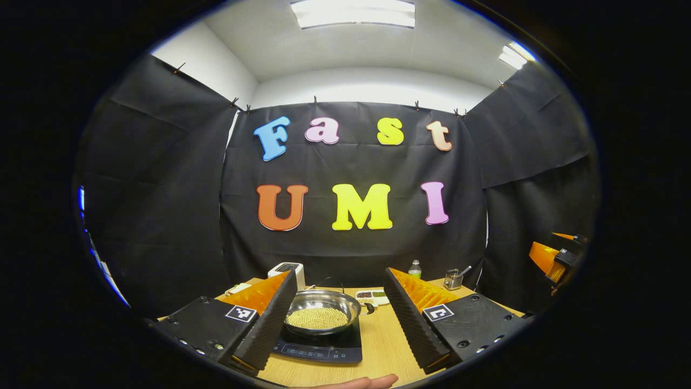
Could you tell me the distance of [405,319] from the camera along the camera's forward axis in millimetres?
77

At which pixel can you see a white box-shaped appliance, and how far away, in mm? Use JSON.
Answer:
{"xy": [300, 276], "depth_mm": 670}

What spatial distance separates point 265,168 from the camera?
38.92 inches

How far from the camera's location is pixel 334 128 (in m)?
1.068

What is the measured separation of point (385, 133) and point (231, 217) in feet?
3.746

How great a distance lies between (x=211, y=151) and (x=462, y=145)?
172.8 cm

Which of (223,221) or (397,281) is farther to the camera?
(223,221)

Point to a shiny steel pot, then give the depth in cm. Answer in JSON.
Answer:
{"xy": [322, 312], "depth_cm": 44.9}

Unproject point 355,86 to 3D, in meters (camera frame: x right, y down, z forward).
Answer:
(0.127, -1.379, 1.517)

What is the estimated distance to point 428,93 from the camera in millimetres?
1313

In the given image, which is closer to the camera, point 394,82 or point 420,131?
point 420,131

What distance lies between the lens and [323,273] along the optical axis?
849 mm

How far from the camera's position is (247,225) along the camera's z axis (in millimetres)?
869

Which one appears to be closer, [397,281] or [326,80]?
[397,281]

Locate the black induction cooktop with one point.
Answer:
[323, 347]

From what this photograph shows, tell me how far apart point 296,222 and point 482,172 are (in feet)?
4.184

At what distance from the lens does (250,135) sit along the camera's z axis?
1031 mm

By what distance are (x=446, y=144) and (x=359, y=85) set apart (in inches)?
48.29

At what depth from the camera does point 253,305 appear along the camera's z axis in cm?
7.4

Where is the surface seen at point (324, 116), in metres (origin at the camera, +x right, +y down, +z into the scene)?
(-0.135, -0.645, 1.095)
